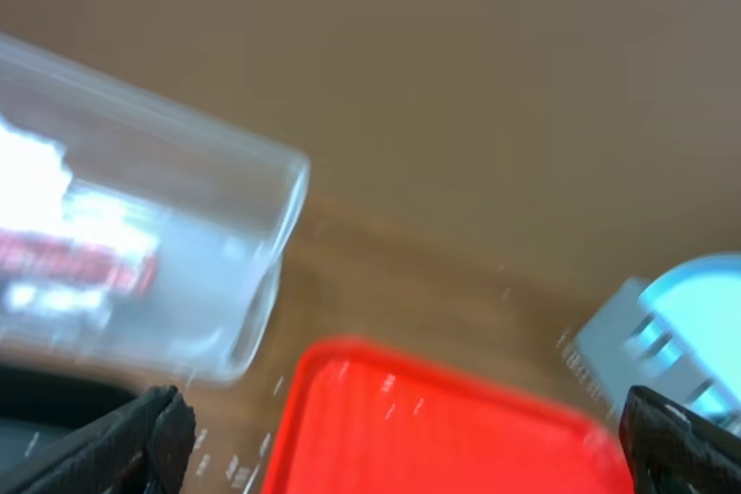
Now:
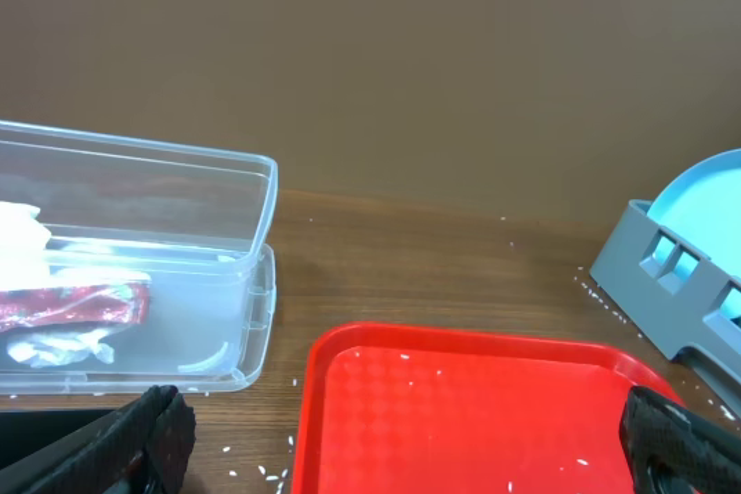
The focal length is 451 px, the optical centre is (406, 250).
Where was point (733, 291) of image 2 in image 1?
[710, 389]
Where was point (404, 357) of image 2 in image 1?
[387, 384]
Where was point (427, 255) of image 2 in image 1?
[425, 287]
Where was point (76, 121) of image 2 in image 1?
[115, 77]
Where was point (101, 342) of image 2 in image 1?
[98, 305]
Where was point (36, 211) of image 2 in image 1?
[62, 152]
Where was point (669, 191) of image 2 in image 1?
[668, 277]
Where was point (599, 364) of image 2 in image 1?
[570, 431]
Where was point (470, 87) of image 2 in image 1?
[500, 137]
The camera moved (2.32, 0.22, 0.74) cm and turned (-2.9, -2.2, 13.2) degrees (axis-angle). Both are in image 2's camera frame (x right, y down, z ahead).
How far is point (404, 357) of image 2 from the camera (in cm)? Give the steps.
In image 1: (387, 384)
Lens distortion: small
Corrected for the turn = (387, 384) rotated by (2.9, 2.2, -13.2) degrees = (432, 359)
Parallax in x = 432 - 404 = 28 px
Pixels from centre = 432 - 406 = 26 px
Depth = (focal length * move right - pixels from centre * move ahead) / parallax = (451 * 2.32 - 26 * 0.74) / 28 = (1046.32 - 19.24) / 28 = 1027.08 / 28 = 36.7 cm
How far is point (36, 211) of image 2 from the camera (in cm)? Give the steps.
In image 1: (62, 152)
Lens distortion: small
Corrected for the turn = (62, 152) rotated by (2.9, 2.2, -13.2) degrees = (71, 209)
Parallax in x = 71 - 36 = 35 px
Pixels from centre = 71 - 406 = -335 px
Depth = (focal length * move right - pixels from centre * move ahead) / parallax = (451 * 2.32 - (-335) * 0.74) / 35 = (1046.32 - (-247.9)) / 35 = 1294.22 / 35 = 37.0 cm
